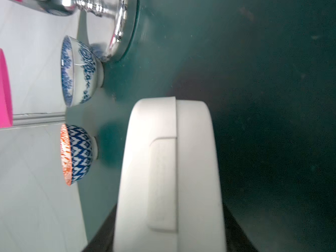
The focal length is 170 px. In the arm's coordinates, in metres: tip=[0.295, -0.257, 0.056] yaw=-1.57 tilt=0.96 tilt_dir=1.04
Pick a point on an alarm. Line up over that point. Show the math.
Alarm: pixel (166, 167)
Where the gripper would land: (221, 175)
Error right in the picture: about 0.022 m (as if seen from straight overhead; perspective puts the point's pixel left of the landing spot)
Error up in the picture: about 0.029 m
Picture right, in the arm's axes = (cos(yaw), sin(yaw)) = (cos(-1.57), sin(-1.57)) = (0.001, -1.000)
Picture up, in the arm's axes = (-sin(yaw), cos(yaw)) = (1.000, 0.001)
Move = error right * picture right + error up * picture up = 0.022 * (0.001, -1.000) + 0.029 * (1.000, 0.001) = (0.029, -0.022) m
Target = tip + move = (0.295, -0.257) + (0.029, -0.022) = (0.324, -0.279) m
Length of the move = sqrt(0.029^2 + (-0.022)^2) = 0.036 m
Already lined up (within 0.02 m)? 0.036 >= 0.02, so no
